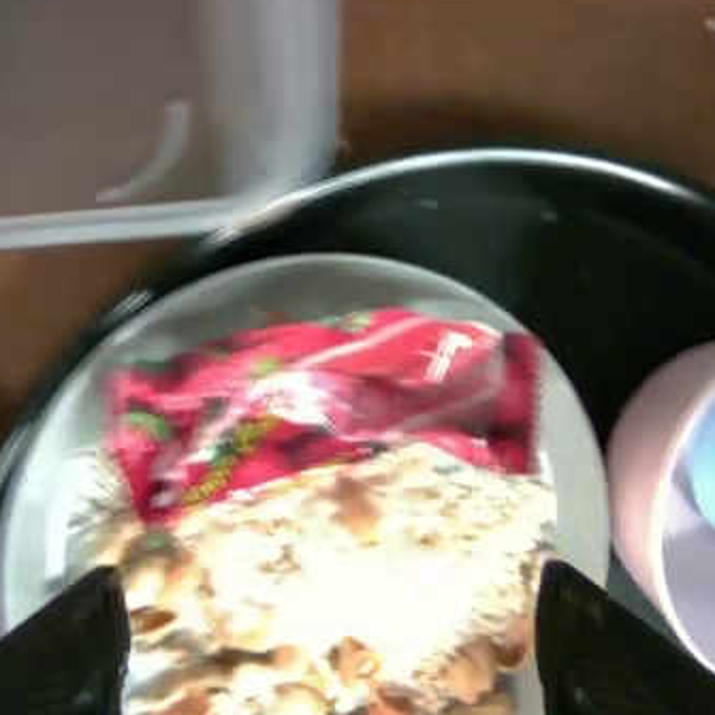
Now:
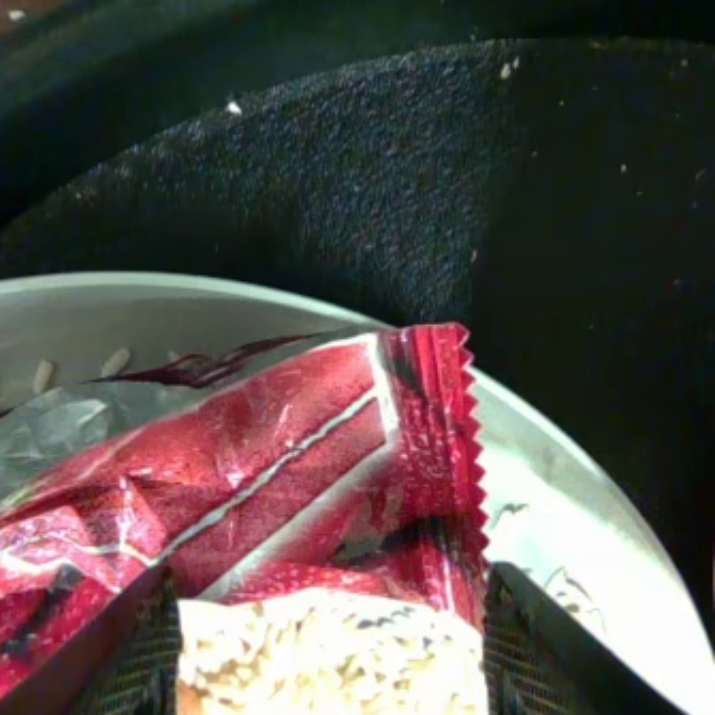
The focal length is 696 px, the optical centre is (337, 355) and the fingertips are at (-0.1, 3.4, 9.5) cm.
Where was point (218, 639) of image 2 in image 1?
[378, 463]
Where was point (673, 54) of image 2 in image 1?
[614, 224]
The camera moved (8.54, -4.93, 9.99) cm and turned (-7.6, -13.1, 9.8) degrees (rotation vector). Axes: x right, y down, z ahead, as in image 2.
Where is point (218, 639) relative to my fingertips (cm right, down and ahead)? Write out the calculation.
Match in image 1: (378, 463)
Lens distortion: small
Without the rotation = (378, 463) rotated by (7.6, 13.1, -9.8) degrees = (552, 350)
Disparity in x = 552 - 218 = 334 px
Pixels from centre = 552 - 337 = 215 px
Depth = (focal length * move right - pixels from centre * move ahead) / disparity = (696 * 8.54 - 215 * 9.99) / 334 = (5943.84 - 2147.85) / 334 = 3795.99 / 334 = 11.4 cm
Right of the camera = (x - centre x) * depth / focal length = (218 - 337) * 11.4 / 696 = -1.9 cm
Down from the camera = (y - centre y) * depth / focal length = (639 - 355) * 11.4 / 696 = 4.7 cm
Offset = (right, down, depth) - fingertips = (-1.9, 4.7, 11.4) - (-0.1, 3.4, 9.5) = (-1.8, 1.3, 1.9) cm
If I closed now, would that point be between the fingertips? no
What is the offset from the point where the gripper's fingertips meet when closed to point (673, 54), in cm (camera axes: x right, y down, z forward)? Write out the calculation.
Match in image 1: (614, 224)
Lens distortion: small
Without the rotation = (614, 224) rotated by (7.6, 13.1, -9.8) degrees = (796, 32)
Disparity in x = 796 - 673 = 123 px
Pixels from centre = 796 - 337 = 459 px
Depth = (focal length * move right - pixels from centre * move ahead) / disparity = (696 * 8.54 - 459 * 9.99) / 123 = (5943.84 - 4585.41) / 123 = 1358.43 / 123 = 11.0 cm
Right of the camera = (x - centre x) * depth / focal length = (673 - 337) * 11.0 / 696 = 5.3 cm
Down from the camera = (y - centre y) * depth / focal length = (54 - 355) * 11.0 / 696 = -4.8 cm
Offset = (right, down, depth) - fingertips = (5.3, -4.8, 11.0) - (-0.1, 3.4, 9.5) = (5.4, -8.2, 1.5) cm
If I closed now, would that point be between the fingertips? no
